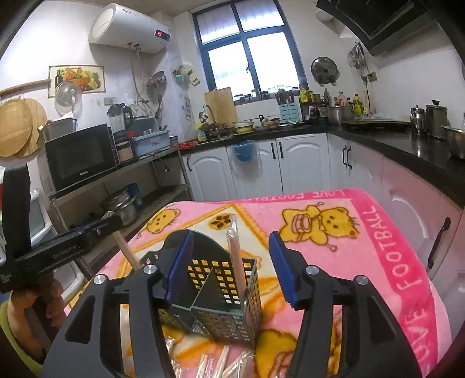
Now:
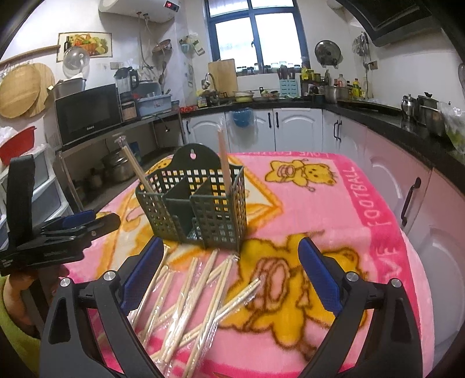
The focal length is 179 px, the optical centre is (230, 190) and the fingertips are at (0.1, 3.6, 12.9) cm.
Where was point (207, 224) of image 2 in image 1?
[215, 327]
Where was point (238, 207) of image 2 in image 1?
[250, 307]
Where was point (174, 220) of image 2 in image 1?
[175, 318]
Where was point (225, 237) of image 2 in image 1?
[237, 336]
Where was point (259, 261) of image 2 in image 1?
[277, 356]
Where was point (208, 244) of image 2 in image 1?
[217, 337]
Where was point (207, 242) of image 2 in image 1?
[217, 337]
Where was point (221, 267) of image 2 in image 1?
[235, 365]
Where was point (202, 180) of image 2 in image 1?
[204, 271]
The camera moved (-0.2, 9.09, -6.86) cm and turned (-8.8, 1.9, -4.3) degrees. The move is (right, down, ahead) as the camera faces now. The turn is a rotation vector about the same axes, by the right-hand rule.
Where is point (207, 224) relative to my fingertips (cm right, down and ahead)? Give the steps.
Match in image 1: (215, 327)
Lens distortion: too large to triangulate
Depth by eye ≈ 26.8 cm
Right of the camera = (x - centre x) × depth / focal length = (207 - 230) × 26.8 / 179 = -3.4 cm
Down from the camera = (y - centre y) × depth / focal length = (224 - 190) × 26.8 / 179 = 5.1 cm
Offset = (right, down, depth) - fingertips = (-3.4, 5.1, 26.8) - (0.1, 3.6, 12.9) = (-3.5, 1.5, 13.9) cm
Is that point where the fingertips would close? no
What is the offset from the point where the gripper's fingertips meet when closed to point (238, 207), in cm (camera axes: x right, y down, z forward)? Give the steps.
Match in image 1: (250, 307)
Lens distortion: too large to triangulate
Depth by eye ≈ 25.9 cm
Right of the camera = (x - centre x) × depth / focal length = (238 - 230) × 25.9 / 179 = 1.2 cm
Down from the camera = (y - centre y) × depth / focal length = (207 - 190) × 25.9 / 179 = 2.5 cm
Offset = (right, down, depth) - fingertips = (1.2, 2.5, 25.9) - (0.1, 3.6, 12.9) = (1.1, -1.1, 13.0) cm
Is that point where the fingertips would close? no
